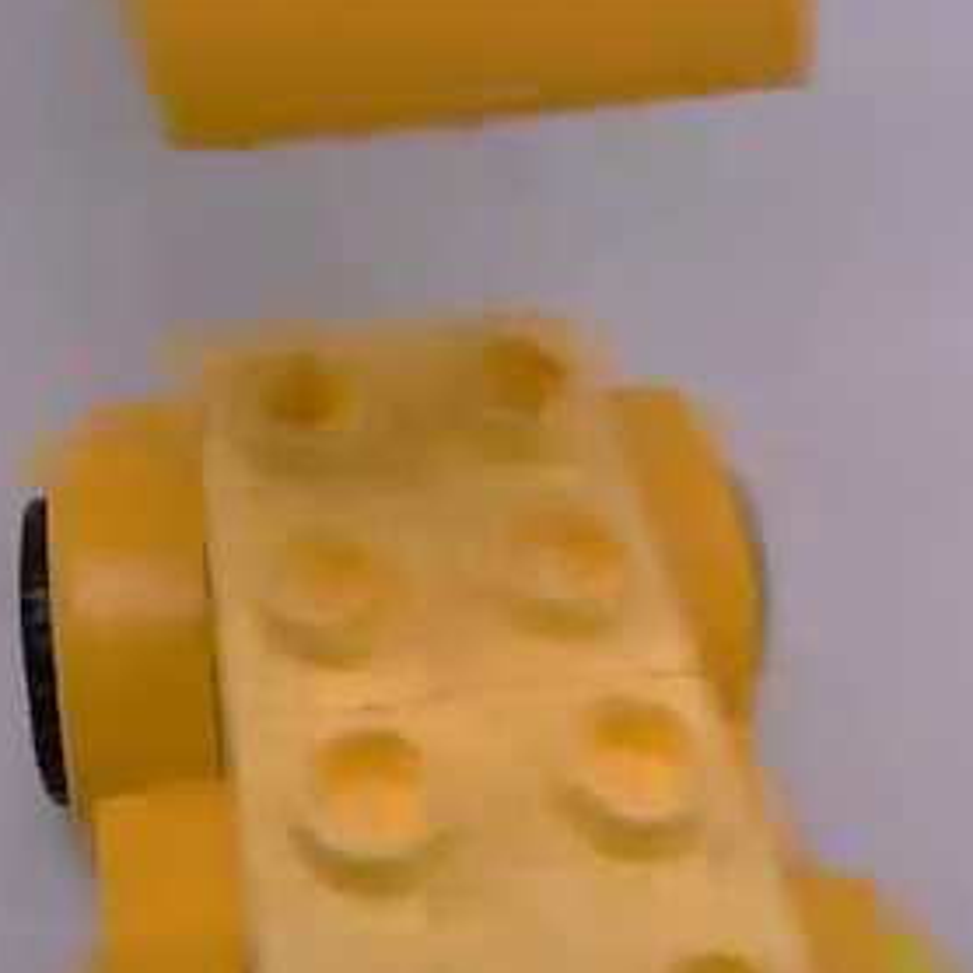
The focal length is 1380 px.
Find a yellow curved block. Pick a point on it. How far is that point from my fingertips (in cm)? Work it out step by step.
Where the fingertips would meet: at (385, 950), depth ≈ 9.5 cm
Yellow curved block: at (134, 656), depth ≈ 9.2 cm
Forward = object depth − fingertip depth = 9.2 − 9.5 = -0.3 cm
Right of the fingertips ≈ -1.7 cm
Down from the fingertips ≈ -2.1 cm
Straight-line distance = √(forward² + right² + down²) = √((-0.3)² + (-1.7)² + (-2.1)²) = 2.7 cm
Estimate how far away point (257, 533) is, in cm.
9.3
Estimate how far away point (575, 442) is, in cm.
10.1
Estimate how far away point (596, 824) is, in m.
0.079
